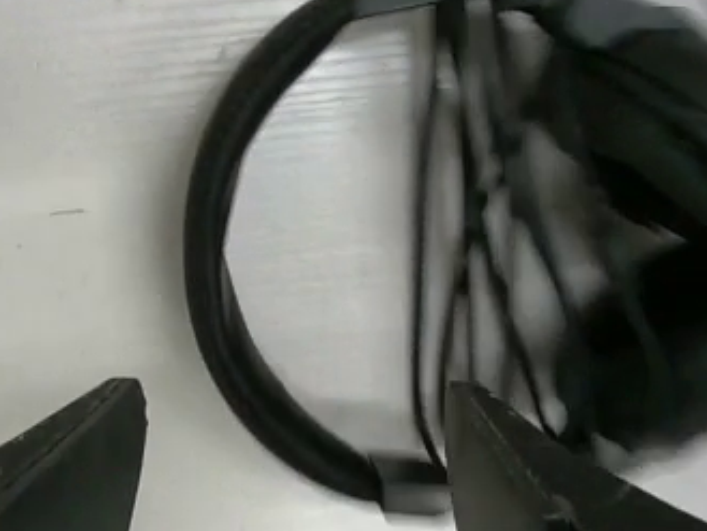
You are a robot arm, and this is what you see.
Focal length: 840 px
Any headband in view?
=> yes
